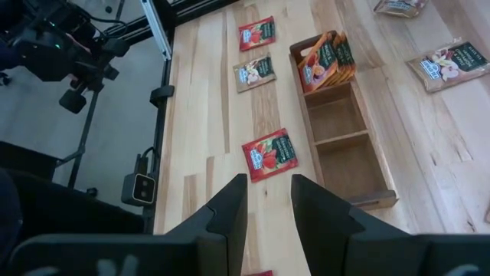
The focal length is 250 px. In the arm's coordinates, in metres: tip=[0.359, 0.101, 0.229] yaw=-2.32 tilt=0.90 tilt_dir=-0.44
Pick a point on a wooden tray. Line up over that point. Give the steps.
Wooden tray: pixel (351, 167)
Going straight down, the gripper lands at: (324, 237)
Offset right in the image ≈ 0.046 m
Offset up in the image ≈ 0.083 m
Image right, in the arm's axes = (cos(yaw), sin(yaw)) = (cos(-2.32), sin(-2.32)) = (-0.681, -0.732)
Image up, in the arm's axes = (-sin(yaw), cos(yaw)) = (0.732, -0.681)
Move = offset right × image right + offset up × image up = 0.046 × (-0.681, -0.732) + 0.083 × (0.732, -0.681) = (0.029, -0.090) m
New position = tip + move = (0.359, 0.101) + (0.029, -0.090) = (0.388, 0.011) m
Length of the move = √(0.029² + (-0.090)²) = 0.095 m
Already lined up (within 0.02 m)? 0.095 ≥ 0.02, so no
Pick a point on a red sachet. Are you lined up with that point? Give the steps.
Red sachet: pixel (269, 152)
Going straight down, the gripper lands at: (324, 237)
Offset right in the image ≈ -0.063 m
Offset up in the image ≈ 0.124 m
Image right, in the arm's axes = (cos(yaw), sin(yaw)) = (cos(-2.32), sin(-2.32)) = (-0.681, -0.732)
Image up, in the arm's axes = (-sin(yaw), cos(yaw)) = (0.732, -0.681)
Move = offset right × image right + offset up × image up = -0.063 × (-0.681, -0.732) + 0.124 × (0.732, -0.681) = (0.134, -0.038) m
New position = tip + move = (0.359, 0.101) + (0.134, -0.038) = (0.493, 0.063) m
Length of the move = √(0.134² + (-0.038)²) = 0.139 m
Lined up (within 0.02 m)? 0.139 ≥ 0.02, so no
